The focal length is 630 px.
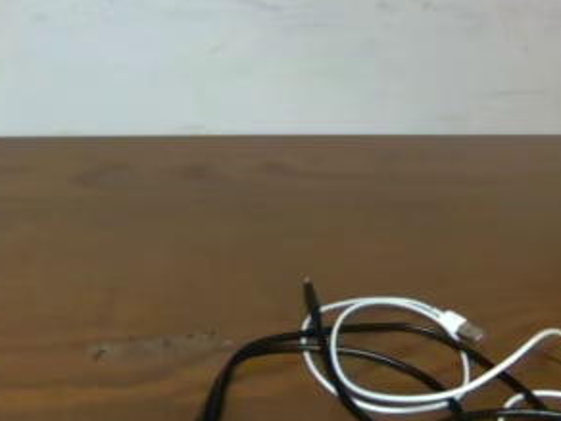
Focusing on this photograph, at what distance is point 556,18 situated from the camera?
27.67 inches

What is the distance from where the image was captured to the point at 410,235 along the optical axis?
0.509m

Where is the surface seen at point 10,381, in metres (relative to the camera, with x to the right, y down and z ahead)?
(-0.143, 0.091, 0.318)

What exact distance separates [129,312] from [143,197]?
156mm

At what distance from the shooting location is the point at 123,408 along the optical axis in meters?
0.311

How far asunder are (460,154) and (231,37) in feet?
0.885

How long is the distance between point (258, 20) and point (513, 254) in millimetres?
320

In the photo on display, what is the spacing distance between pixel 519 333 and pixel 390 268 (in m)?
0.098

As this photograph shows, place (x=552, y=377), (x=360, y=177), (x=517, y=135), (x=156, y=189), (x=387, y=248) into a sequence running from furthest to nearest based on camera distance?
(x=517, y=135) → (x=360, y=177) → (x=156, y=189) → (x=387, y=248) → (x=552, y=377)

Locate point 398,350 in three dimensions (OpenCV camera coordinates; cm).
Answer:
(7.0, 8.4, 37.4)

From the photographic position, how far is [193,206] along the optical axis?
0.512 metres

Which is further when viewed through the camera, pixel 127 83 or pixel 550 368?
pixel 127 83

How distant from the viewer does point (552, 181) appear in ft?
2.104

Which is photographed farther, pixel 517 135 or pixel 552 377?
pixel 517 135

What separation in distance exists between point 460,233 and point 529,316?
110 mm

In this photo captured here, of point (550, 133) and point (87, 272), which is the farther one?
point (550, 133)

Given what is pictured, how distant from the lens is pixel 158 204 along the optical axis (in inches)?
20.03

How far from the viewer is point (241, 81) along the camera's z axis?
2.085ft

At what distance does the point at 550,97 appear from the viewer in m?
0.749

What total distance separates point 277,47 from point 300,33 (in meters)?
0.026

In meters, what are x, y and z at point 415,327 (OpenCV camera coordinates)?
(0.085, 0.074, 0.394)

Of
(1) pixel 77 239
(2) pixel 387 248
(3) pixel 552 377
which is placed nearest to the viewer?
(3) pixel 552 377

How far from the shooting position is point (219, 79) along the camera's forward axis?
628 millimetres
